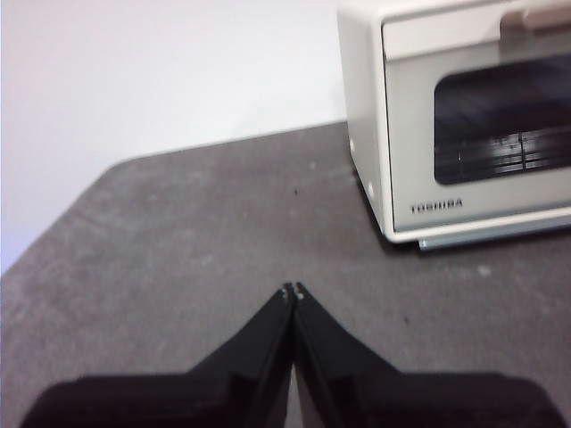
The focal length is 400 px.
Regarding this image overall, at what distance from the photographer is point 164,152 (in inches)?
30.85

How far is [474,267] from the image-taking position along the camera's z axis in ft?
1.105

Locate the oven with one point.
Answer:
[465,126]

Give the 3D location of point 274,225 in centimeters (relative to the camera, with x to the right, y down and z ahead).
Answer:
(-2.0, 1.2, 45.9)

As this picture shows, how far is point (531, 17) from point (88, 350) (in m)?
0.392

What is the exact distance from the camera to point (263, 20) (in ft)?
2.255

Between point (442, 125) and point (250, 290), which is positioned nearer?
point (442, 125)

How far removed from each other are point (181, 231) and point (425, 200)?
0.289 metres

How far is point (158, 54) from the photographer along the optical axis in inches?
27.68

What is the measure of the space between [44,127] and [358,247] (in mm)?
652

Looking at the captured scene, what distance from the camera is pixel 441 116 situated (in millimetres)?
293

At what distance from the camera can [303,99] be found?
29.56 inches

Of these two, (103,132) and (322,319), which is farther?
(103,132)

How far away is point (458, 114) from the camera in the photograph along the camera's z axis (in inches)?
11.54

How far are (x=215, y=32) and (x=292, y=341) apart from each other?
2.256 ft

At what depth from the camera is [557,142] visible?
0.305 m

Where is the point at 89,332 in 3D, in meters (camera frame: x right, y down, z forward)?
(-0.175, 0.102, 0.353)

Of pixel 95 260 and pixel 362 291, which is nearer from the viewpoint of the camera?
pixel 362 291
